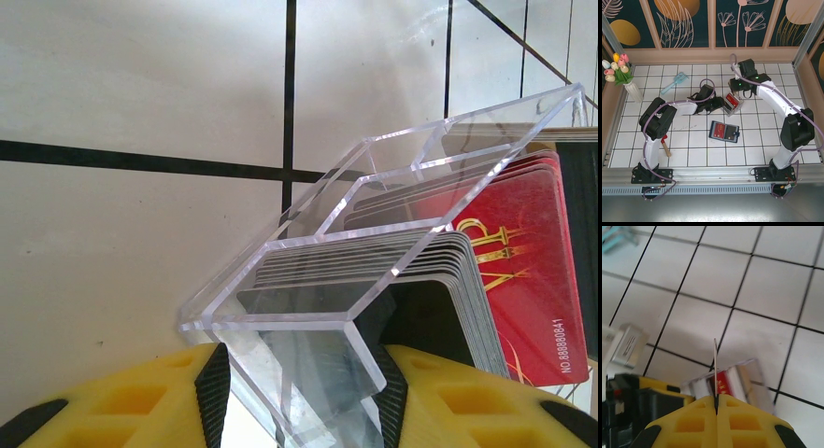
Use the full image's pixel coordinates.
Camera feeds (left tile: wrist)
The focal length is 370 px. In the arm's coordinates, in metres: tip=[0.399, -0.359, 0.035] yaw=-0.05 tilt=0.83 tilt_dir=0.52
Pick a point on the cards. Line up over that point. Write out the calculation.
Cards: at (523, 261)
Spot straight below the gripper: (303, 360)
Offset right in the image ≈ 0.051 m
Offset up in the image ≈ 0.024 m
Image right, in the arm's axes = (cos(yaw), sin(yaw)) = (cos(-0.05), sin(-0.05)) = (0.999, -0.050)
Image up, in the arm's axes = (-sin(yaw), cos(yaw)) = (0.050, 0.999)
Move = offset right * image right + offset up * image up = 0.051 * (0.999, -0.050) + 0.024 * (0.050, 0.999) = (0.052, 0.021) m
New position = tip + move = (0.399, -0.359) + (0.052, 0.021) = (0.451, -0.338) m
Length of the move = sqrt(0.052^2 + 0.021^2) = 0.056 m
Lined up to begin with (within 0.02 m)? 0.056 >= 0.02, so no
